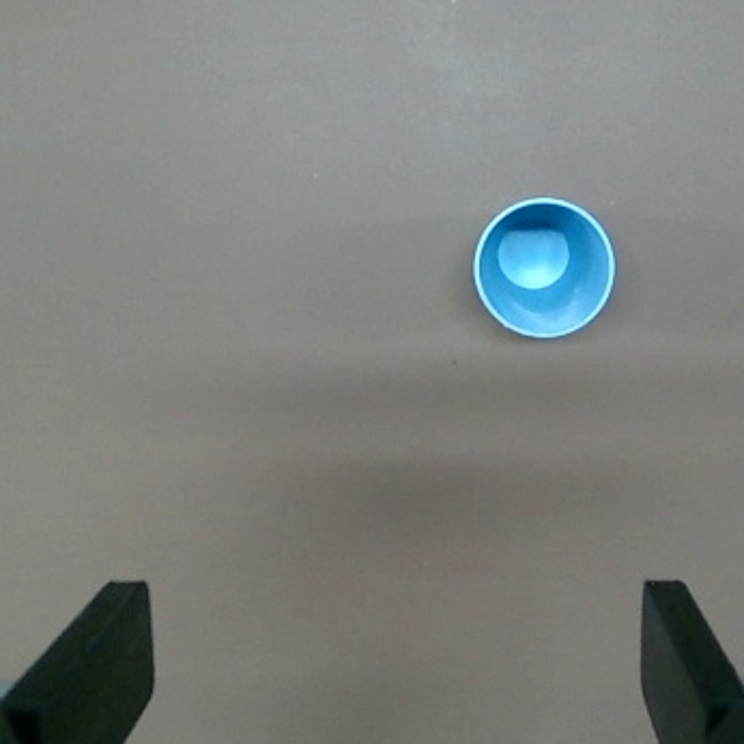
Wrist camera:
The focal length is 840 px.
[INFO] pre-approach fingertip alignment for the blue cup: 7.2 cm right; 4.3 cm up.
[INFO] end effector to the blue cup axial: 41.6 cm.
